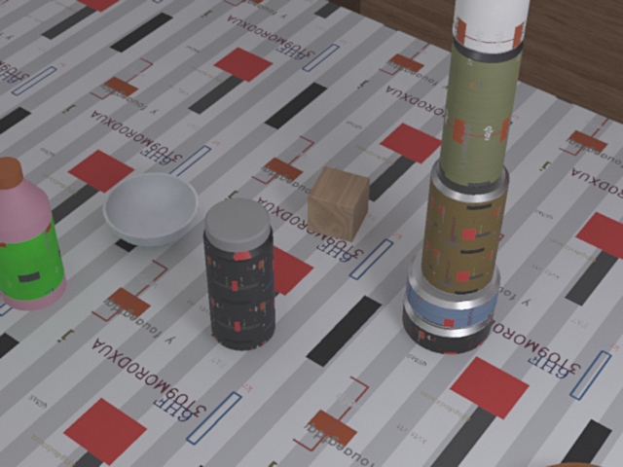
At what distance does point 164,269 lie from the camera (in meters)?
1.123

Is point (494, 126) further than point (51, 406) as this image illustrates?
No

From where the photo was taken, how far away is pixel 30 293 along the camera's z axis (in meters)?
1.066

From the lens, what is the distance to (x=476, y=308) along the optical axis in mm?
1005

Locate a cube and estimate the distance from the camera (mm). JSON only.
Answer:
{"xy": [338, 203], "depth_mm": 1121}

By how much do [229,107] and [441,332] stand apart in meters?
0.427

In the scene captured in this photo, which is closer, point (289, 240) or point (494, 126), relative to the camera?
point (494, 126)

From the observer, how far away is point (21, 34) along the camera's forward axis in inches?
55.50

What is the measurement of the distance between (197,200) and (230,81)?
0.813 feet

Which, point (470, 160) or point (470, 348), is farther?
point (470, 348)

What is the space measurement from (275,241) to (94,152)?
24.8cm

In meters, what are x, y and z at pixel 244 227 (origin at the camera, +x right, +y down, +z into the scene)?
(-0.057, -0.005, 0.956)

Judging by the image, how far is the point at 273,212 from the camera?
46.55 inches

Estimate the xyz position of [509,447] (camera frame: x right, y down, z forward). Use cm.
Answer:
(17.2, 18.6, 97.5)

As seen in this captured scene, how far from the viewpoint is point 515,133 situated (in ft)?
4.187

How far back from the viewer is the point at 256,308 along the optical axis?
3.300ft

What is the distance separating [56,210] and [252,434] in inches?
14.03

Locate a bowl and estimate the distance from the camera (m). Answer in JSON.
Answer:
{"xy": [151, 208], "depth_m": 1.180}

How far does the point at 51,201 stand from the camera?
3.912 ft
